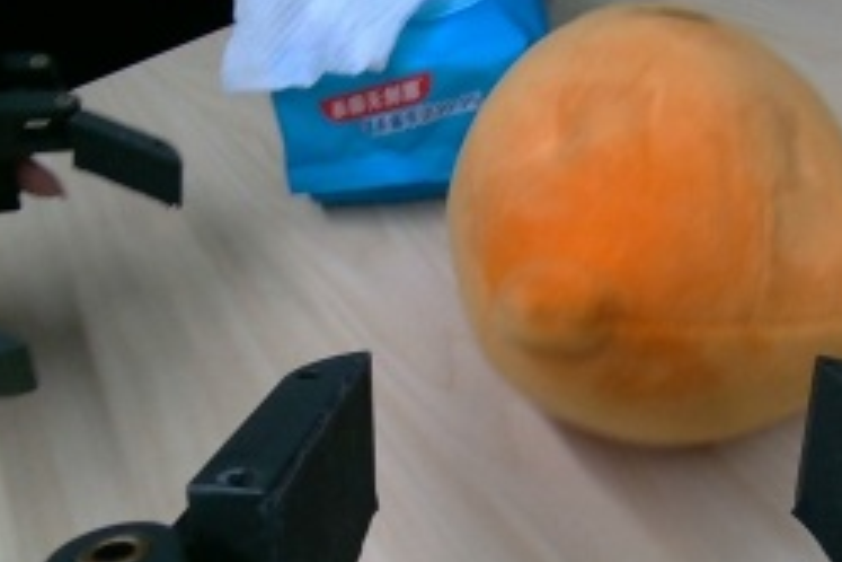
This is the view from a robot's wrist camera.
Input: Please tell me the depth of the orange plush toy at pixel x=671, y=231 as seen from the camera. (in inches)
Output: 6.5 in.
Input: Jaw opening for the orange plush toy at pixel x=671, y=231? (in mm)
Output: 109 mm.
